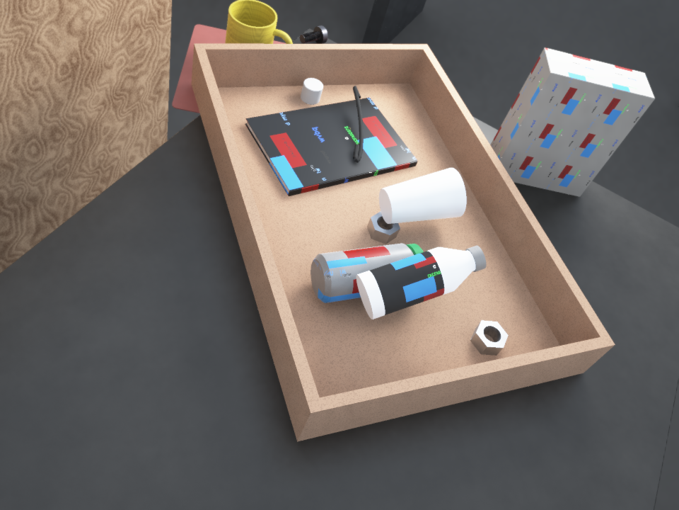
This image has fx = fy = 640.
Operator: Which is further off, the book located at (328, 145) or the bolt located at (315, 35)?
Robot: The more distant is the bolt.
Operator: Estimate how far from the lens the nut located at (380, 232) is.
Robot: It's 888 mm away.
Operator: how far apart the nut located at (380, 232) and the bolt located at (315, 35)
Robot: Straight line: 452 mm.
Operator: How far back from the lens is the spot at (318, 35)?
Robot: Estimated at 1147 mm.
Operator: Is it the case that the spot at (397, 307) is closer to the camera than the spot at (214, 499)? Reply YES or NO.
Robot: NO.
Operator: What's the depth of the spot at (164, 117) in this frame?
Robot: It's about 1549 mm away.
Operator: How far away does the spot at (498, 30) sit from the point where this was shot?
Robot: 2761 mm from the camera.
